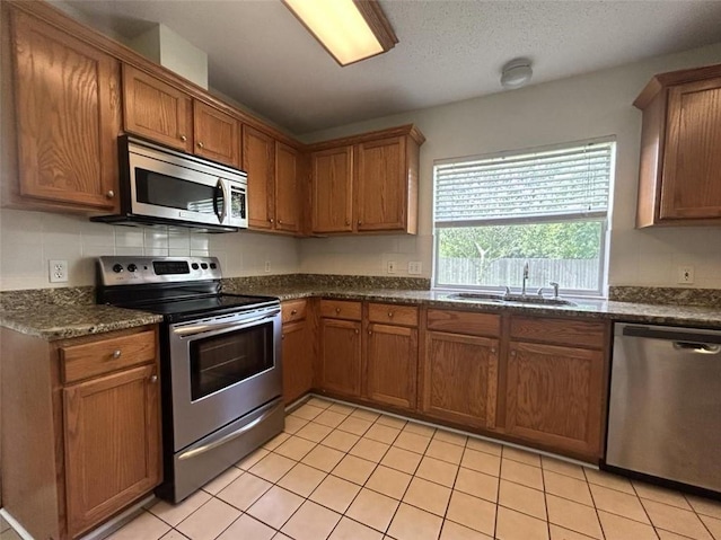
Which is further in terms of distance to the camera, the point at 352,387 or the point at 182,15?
the point at 352,387

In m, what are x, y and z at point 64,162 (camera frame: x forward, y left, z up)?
(1.41, 1.33, 0.48)

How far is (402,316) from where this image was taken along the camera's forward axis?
2285 millimetres

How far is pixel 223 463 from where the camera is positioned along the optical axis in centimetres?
171

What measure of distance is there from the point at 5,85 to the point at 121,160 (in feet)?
1.42

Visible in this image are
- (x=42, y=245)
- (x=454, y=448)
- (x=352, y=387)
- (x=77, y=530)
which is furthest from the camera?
(x=352, y=387)

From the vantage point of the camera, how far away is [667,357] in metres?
1.59

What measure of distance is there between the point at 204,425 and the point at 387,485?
3.30 ft

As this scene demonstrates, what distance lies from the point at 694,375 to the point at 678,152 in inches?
48.2

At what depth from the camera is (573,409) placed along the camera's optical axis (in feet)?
5.92

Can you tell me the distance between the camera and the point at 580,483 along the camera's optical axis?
66.0 inches

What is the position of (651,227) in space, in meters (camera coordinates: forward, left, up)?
(2.02, -1.88, 0.28)

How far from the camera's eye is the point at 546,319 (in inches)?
72.8

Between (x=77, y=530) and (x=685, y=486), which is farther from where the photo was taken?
(x=685, y=486)

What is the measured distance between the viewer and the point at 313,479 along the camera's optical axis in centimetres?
168

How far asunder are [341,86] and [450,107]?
3.12 feet

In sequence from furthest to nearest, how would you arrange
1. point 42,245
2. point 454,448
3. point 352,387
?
1. point 352,387
2. point 454,448
3. point 42,245

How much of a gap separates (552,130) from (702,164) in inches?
34.9

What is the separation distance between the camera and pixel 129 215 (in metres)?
1.58

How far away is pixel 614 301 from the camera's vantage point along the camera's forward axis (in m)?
2.12

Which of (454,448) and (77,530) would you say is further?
(454,448)

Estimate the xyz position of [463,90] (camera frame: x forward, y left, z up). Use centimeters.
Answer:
(246, -81, 142)

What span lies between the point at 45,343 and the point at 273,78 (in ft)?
6.85
